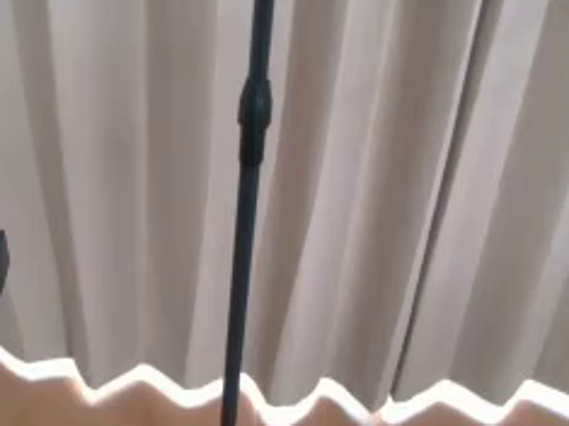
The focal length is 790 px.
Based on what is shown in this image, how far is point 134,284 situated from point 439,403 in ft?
2.166

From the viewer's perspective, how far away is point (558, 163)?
4.172 feet

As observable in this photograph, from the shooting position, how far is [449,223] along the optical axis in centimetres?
130.9

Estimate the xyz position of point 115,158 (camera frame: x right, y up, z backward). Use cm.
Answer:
(-27.5, 8.9, -127.2)

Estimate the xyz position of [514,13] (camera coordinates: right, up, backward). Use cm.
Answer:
(30.9, 27.0, -112.4)

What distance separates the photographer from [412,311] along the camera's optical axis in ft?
4.660

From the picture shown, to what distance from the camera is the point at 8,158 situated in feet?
4.195

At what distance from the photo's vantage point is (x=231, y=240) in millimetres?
1341

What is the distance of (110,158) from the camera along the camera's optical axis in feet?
4.169

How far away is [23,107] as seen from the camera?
4.011 feet

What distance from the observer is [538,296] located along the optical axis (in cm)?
141.8

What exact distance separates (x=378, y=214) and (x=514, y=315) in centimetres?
33.9

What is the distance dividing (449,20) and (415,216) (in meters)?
0.316

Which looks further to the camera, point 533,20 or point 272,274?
point 272,274

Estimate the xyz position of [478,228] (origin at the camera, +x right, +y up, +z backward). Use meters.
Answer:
(0.319, -0.026, -1.351)

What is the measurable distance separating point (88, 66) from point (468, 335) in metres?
0.844

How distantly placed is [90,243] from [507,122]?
2.307ft

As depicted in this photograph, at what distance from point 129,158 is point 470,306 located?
0.672m

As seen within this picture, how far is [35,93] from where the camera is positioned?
1.205 metres

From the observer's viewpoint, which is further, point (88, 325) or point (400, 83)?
point (88, 325)

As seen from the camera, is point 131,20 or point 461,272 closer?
point 131,20
